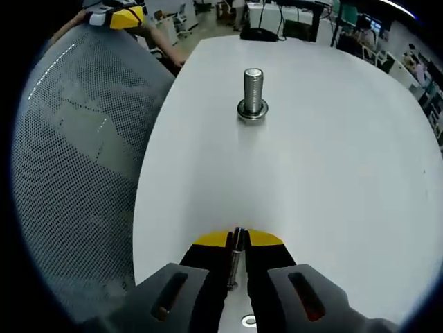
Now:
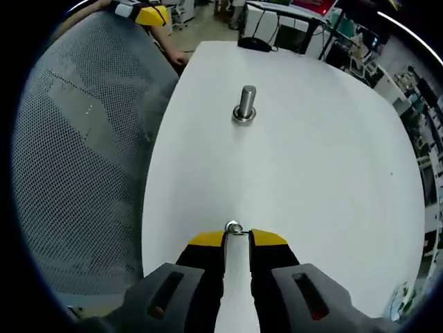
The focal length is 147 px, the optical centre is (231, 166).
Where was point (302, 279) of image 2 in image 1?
on the gripper
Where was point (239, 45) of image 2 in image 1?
[241, 37]
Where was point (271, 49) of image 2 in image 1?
[278, 39]
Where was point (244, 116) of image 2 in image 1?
[253, 113]
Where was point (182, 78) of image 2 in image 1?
[178, 78]
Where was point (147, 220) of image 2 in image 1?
[139, 248]
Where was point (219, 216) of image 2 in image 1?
hidden
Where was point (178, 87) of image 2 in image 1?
[174, 87]
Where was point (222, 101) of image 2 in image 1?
[225, 97]
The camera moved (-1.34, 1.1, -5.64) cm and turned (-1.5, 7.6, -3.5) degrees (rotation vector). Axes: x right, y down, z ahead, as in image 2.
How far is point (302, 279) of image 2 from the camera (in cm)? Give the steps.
Match in image 1: it moves with the camera, so can't triangulate
Depth ≈ 4.3 cm
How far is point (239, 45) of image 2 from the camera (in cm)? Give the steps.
Match in image 1: (241, 37)
Lens distortion: too large to triangulate
Depth ≈ 36.9 cm
